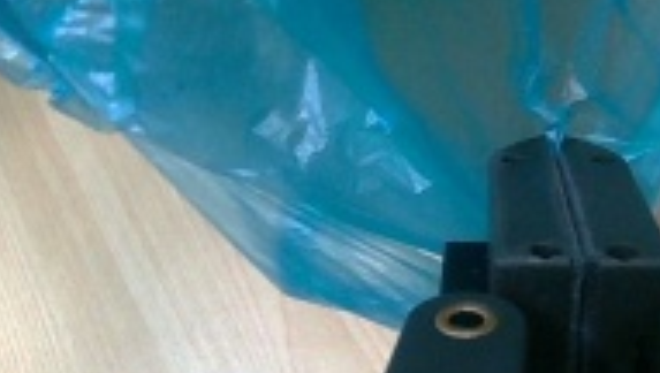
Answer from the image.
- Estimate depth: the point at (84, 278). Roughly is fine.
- 298 mm
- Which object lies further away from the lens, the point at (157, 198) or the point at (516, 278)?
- the point at (157, 198)
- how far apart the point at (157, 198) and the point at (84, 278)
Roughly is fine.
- 38 mm
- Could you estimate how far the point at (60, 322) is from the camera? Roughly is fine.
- 293 mm
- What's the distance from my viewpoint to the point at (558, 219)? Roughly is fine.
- 84 mm
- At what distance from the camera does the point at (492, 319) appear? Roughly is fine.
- 70 mm
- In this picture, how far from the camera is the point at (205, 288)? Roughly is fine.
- 277 mm
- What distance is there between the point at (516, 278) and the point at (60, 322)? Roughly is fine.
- 248 mm
